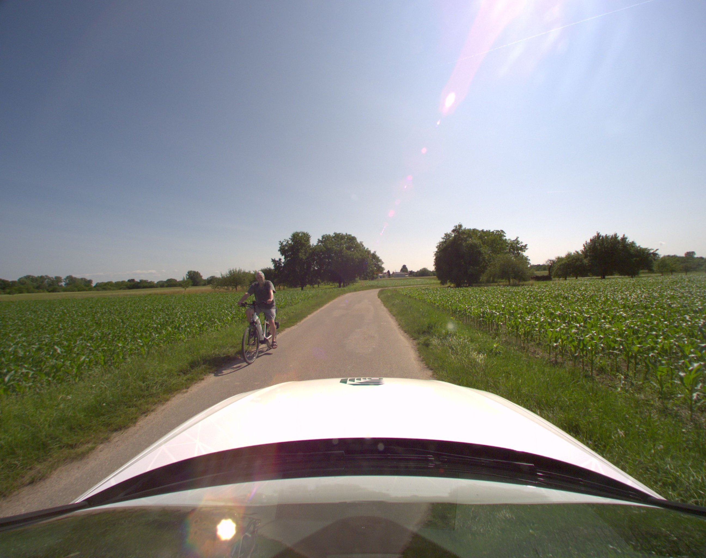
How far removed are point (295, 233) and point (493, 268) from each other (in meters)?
41.5

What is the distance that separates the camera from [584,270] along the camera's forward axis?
50.7 meters

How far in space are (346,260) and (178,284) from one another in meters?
40.2

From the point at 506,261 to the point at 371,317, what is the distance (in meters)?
31.3

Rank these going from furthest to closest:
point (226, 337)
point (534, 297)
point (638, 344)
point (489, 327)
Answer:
point (534, 297) → point (489, 327) → point (226, 337) → point (638, 344)

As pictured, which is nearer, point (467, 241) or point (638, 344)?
point (638, 344)

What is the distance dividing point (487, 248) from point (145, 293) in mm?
68734

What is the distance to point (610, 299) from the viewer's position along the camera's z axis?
13.6 metres

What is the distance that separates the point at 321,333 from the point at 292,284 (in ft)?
167

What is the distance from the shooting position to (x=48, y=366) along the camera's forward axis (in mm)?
6089

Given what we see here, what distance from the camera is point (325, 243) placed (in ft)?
186

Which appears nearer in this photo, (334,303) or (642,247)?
(334,303)

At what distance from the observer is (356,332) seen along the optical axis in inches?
300

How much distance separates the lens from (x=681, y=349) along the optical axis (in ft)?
16.5

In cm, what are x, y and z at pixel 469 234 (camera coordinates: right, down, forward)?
(1779, -672, 4201)

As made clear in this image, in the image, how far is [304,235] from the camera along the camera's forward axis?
6208cm

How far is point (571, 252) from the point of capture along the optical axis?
59077mm

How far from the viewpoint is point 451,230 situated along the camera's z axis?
42252mm

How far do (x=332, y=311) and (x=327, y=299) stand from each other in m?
7.13

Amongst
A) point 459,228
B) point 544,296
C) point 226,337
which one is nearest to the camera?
point 226,337

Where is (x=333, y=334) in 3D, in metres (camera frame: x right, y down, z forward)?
(-0.69, 1.59, 7.41)

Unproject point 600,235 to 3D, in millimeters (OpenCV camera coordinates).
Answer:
(49231, -8333, 53659)
